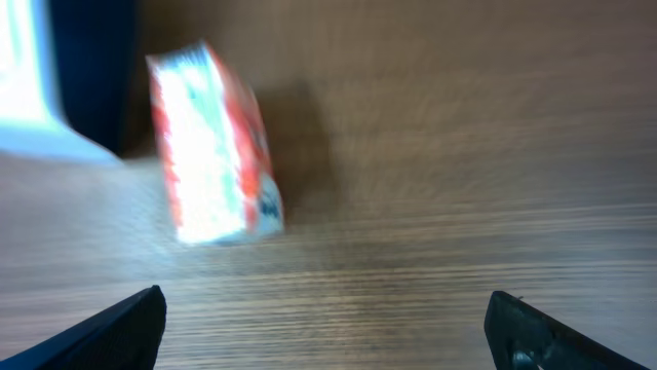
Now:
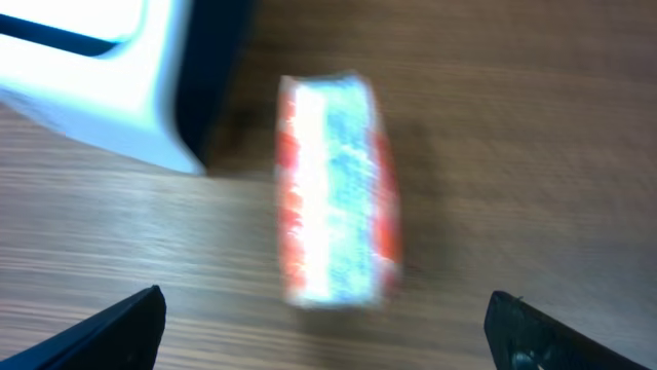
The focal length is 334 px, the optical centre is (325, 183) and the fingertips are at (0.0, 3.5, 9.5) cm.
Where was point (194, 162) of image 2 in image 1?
[109, 150]
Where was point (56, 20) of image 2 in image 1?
out of view
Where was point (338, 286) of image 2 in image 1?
[212, 225]
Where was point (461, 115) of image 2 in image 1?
[337, 67]
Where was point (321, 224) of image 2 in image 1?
[200, 178]
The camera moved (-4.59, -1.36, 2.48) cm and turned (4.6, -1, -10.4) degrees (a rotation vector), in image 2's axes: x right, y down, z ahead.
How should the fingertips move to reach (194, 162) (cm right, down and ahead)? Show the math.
In image 1: (109, 150)
Lens distortion: small
Without the rotation = (109, 150) rotated by (-4.6, 1, 10.4) degrees = (126, 140)
Shift in x = 126 - 194 = -68 px
Pixels from centre = 126 - 325 = -199 px
Depth = (focal length · move right - pixels from centre · move ahead) / shift = (334 · (-4.59) - (-199) · 2.48) / (-68) = (-1533.06 - (-493.52)) / (-68) = -1039.54 / (-68) = 15.3 cm
Right of the camera = (x - centre x) · depth / focal length = (194 - 325) · 15.3 / 334 = -6.0 cm
Down from the camera = (y - centre y) · depth / focal length = (162 - 183) · 15.3 / 334 = -1.0 cm
From the fingertips = (right, down, depth) - fingertips = (-6.0, -1.0, 15.3) - (0.0, 3.5, 9.5) = (-6.0, -4.5, 5.8) cm
Between the fingers? no
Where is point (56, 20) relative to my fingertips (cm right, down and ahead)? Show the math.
In image 1: out of view, so can't triangulate
Depth by eye ≈ 10.7 cm
Right of the camera = (x - centre x) · depth / focal length = (56 - 325) · 10.7 / 334 = -8.6 cm
Down from the camera = (y - centre y) · depth / focal length = (20 - 183) · 10.7 / 334 = -5.2 cm
From the fingertips = (right, down, depth) - fingertips = (-8.6, -5.2, 10.7) - (0.0, 3.5, 9.5) = (-8.6, -8.7, 1.2) cm
Between the fingers? no
